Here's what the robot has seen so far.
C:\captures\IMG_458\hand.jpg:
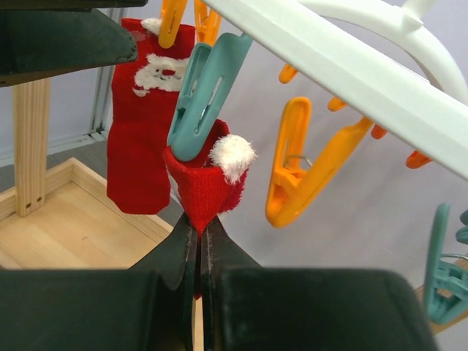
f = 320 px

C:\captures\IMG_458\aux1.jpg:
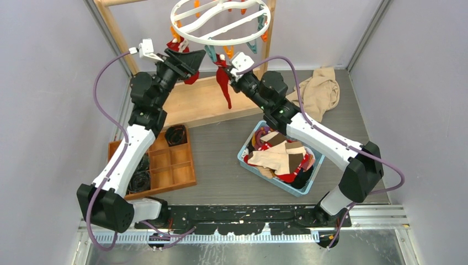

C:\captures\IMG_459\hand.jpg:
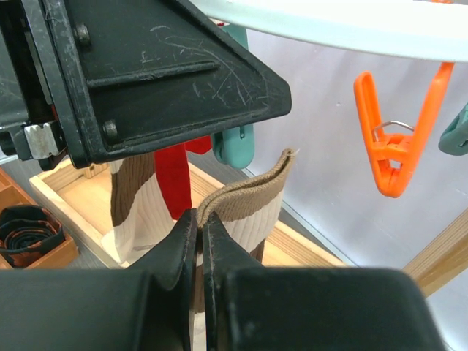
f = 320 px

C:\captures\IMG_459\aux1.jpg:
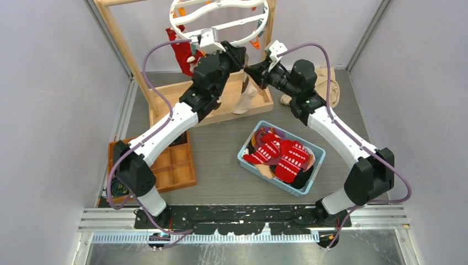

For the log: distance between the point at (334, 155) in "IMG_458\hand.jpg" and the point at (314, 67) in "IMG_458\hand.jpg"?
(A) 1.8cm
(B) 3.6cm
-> (B) 3.6cm
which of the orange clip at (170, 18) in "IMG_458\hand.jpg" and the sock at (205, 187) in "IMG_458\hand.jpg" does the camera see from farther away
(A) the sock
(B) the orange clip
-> (B) the orange clip
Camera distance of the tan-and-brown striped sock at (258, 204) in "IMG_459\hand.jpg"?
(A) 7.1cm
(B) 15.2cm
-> (B) 15.2cm
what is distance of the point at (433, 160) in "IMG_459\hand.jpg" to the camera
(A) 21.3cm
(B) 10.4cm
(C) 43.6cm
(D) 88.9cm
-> (C) 43.6cm
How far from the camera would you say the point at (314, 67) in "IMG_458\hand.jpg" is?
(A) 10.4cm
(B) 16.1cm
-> (A) 10.4cm
